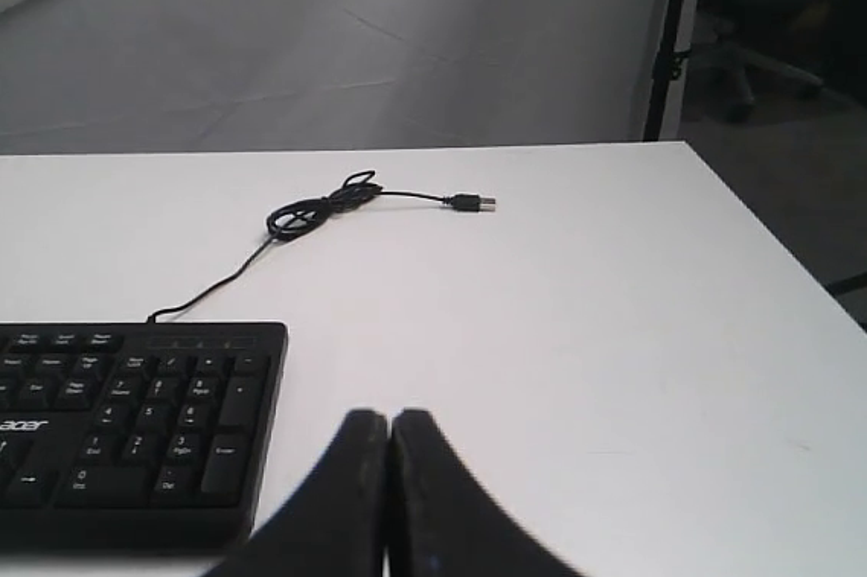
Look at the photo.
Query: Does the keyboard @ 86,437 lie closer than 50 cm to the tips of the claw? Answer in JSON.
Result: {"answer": true}
